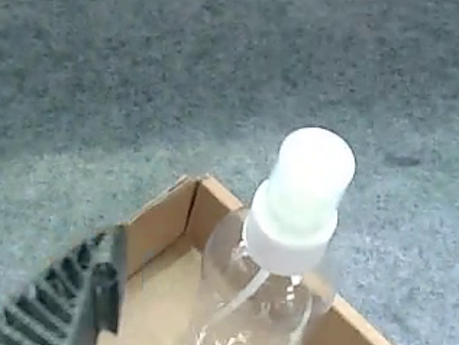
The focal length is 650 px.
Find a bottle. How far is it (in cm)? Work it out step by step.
Pixel: (257, 306)
Edges: (203, 252), (328, 274)
Span in the image = √((328 - 203)² + (274 - 252)²) = 127 px
Physical span ≈ 3.9 cm
Depth = focal length · physical span / span in the image = 650 · 3.9 / 127 = 20.0 cm
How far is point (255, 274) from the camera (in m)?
0.195
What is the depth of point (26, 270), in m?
0.287
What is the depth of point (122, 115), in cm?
34.0
